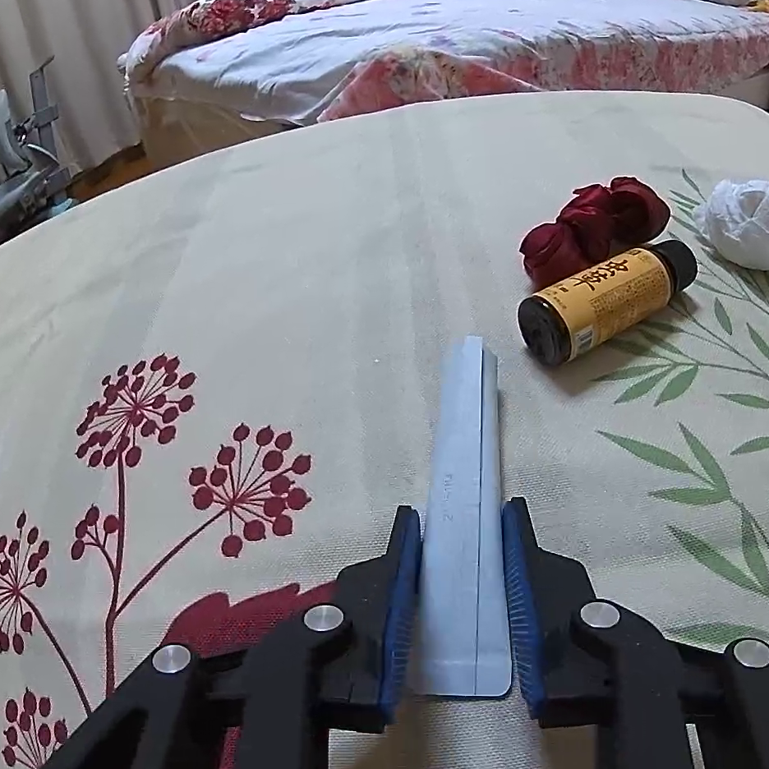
Please tell me the depth of the pale blue packet as seen from the camera.
0.121 m
Please tell me the depth of the yellow bottle as seen from the camera.
0.149 m
Please tell me the depth of the bench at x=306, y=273 as seen from the camera.
0.200 m
